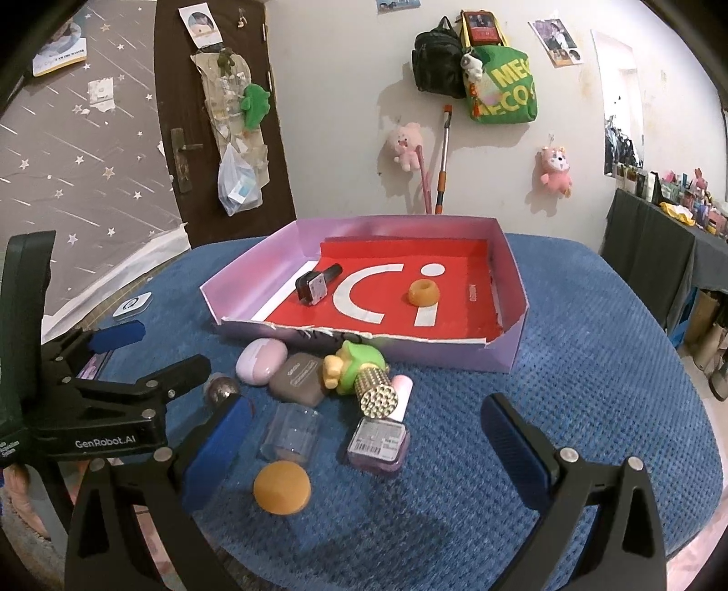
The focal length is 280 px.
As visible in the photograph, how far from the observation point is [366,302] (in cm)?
33.1

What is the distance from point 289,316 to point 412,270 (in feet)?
0.585

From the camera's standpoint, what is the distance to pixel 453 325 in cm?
26.9

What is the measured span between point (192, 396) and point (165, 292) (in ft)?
1.149

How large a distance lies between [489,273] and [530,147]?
3.910 ft

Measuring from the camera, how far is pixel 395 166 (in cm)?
127.6

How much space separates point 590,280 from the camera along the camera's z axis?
1.022 feet

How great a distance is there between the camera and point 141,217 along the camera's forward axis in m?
0.602

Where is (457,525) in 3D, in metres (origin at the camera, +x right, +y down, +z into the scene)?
(0.055, 0.124, 0.123)

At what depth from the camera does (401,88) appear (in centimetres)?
100.6

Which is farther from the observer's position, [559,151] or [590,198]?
[590,198]

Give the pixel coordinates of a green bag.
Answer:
(505, 87)

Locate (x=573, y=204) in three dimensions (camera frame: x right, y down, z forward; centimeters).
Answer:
(109.6, -58.5, 107.2)

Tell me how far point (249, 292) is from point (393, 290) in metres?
0.191

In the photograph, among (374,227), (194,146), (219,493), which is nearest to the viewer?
(219,493)

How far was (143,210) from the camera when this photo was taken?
601 millimetres

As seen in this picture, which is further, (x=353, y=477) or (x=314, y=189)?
(x=314, y=189)

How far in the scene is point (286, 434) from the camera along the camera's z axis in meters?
0.156
